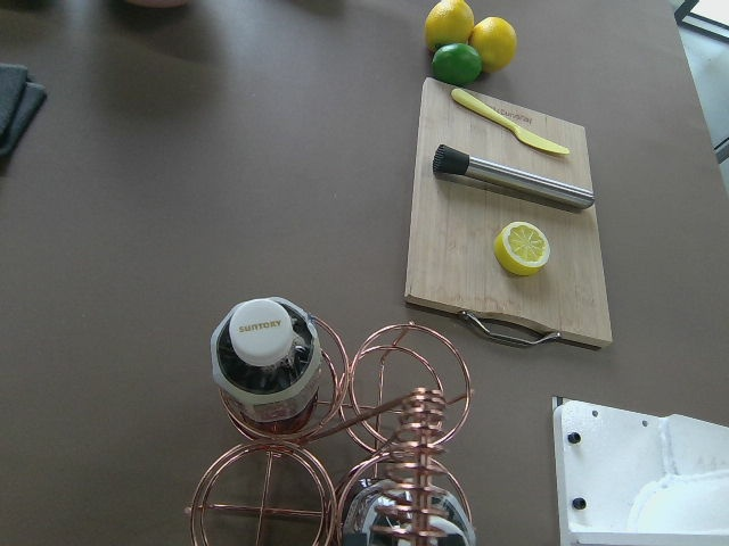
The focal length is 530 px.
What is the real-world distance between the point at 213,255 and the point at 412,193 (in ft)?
0.79

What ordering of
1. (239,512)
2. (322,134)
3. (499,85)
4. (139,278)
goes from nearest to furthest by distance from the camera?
(239,512), (139,278), (322,134), (499,85)

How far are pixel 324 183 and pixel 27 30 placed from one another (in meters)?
0.36

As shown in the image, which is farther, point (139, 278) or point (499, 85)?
point (499, 85)

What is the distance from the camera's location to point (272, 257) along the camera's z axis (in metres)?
0.53

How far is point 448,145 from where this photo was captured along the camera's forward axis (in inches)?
25.87

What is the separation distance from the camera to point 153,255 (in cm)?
49.8

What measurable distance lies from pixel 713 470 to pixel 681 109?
61.1 cm

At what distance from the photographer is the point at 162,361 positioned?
1.501 ft

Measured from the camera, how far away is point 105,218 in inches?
19.74

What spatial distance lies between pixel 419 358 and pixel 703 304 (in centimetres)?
40.6

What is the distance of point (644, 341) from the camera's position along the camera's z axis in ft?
2.02

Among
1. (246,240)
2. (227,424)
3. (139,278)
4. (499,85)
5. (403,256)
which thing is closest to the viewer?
(227,424)

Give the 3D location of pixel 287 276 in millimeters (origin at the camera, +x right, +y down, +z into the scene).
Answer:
(-77, 1, 527)

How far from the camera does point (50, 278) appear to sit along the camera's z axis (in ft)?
1.52

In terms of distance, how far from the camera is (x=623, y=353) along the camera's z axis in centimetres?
59.8

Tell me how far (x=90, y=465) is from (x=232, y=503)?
0.11 metres

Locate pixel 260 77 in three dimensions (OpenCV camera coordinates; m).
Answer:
(-0.125, -0.238, 0.634)

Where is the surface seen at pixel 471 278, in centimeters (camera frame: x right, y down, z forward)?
(11.4, 0.2, 57.0)

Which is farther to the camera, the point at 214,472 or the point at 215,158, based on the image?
the point at 215,158

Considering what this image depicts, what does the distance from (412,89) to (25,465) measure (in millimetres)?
588

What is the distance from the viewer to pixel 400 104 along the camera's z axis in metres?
0.68

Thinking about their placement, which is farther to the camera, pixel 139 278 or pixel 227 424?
pixel 139 278
